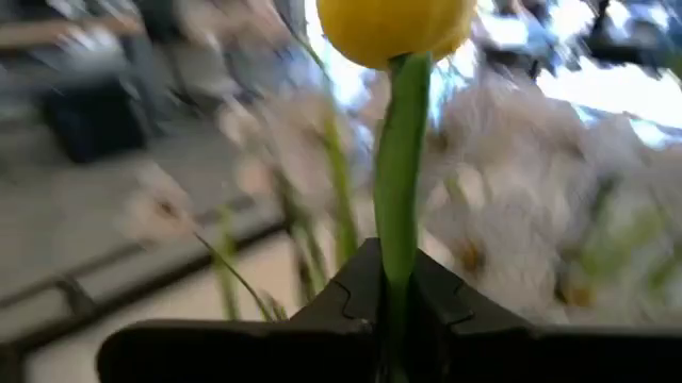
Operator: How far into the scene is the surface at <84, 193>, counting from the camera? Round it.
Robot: The distance from the camera to the surface at <84, 193> comes out to 2.0 m.
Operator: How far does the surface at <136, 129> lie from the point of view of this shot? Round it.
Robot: From where the picture was taken, the surface at <136, 129> is about 2.4 m away.
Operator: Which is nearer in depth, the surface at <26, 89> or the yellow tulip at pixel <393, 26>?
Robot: Comparing the surface at <26, 89> with the yellow tulip at pixel <393, 26>, the nearer to the camera is the yellow tulip at pixel <393, 26>.
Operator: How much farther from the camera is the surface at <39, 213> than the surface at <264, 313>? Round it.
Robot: The difference in camera distance, the surface at <39, 213> minus the surface at <264, 313>, is 1.5 m.
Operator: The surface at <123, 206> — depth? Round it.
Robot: Relative to the camera, the surface at <123, 206> sits at a depth of 1.9 m.
